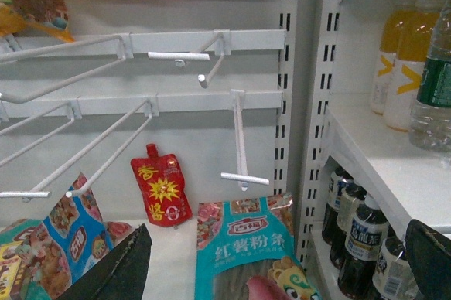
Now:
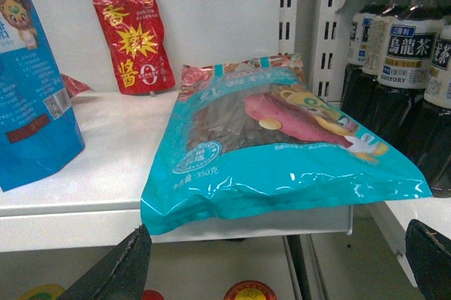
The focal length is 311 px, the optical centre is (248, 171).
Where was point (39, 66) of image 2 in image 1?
hidden
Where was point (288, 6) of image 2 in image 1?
[282, 159]
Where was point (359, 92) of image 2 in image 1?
[335, 234]
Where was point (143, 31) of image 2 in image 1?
[168, 181]
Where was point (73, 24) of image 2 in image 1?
[115, 176]
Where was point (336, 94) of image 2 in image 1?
[320, 216]
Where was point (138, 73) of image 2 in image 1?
[164, 212]
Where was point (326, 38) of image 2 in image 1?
[311, 180]
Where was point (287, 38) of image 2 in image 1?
[280, 179]
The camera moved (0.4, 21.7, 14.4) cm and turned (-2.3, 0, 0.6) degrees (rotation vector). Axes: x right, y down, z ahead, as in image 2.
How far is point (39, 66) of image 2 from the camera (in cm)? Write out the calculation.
Same point in image 1: hidden, so can't triangulate
Depth ≈ 28.4 cm
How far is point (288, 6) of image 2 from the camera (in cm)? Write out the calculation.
Same point in image 1: (282, 159)
Lens distortion: small
Without the rotation = (282, 159) rotated by (2.3, 0, -0.6) degrees = (282, 146)
Parallax in y = 146 − 6 = 140 px
Pixels from centre = 146 − 171 = -25 px
Depth = (focal length × move down − pixels from centre × move ahead) ÷ parallax = (311 × 21.7 − (-25) × 14.4) ÷ 140 = (6748.7 − (-360)) ÷ 140 = 7108.7 ÷ 140 = 50.8 cm
